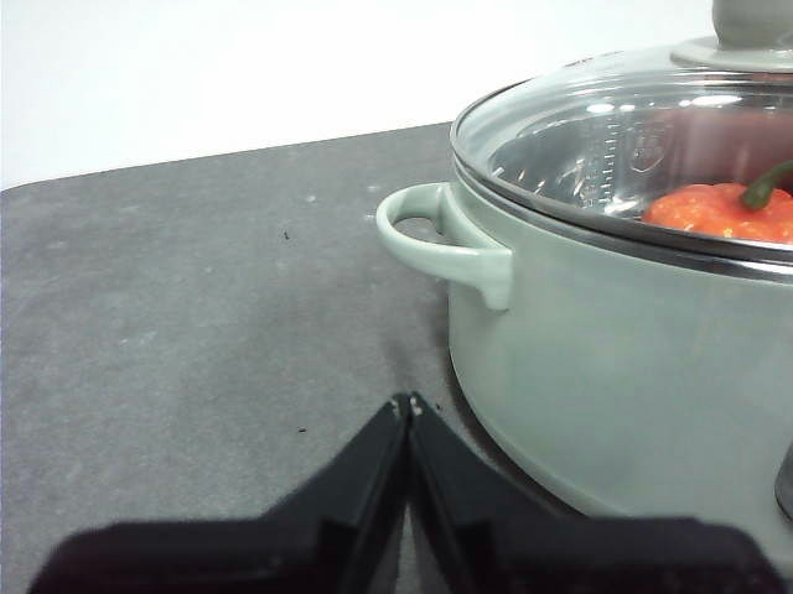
Which side of the steamer at (618, 396) do I put my fingers on to slide it closer to the gripper, left or right, in the camera view?
1: left 2: right
2
Splitting the photo down the middle, which half would be wrong to throw away if the pumpkin at (725, 210) is needed, right or left?
1: left 2: right
2
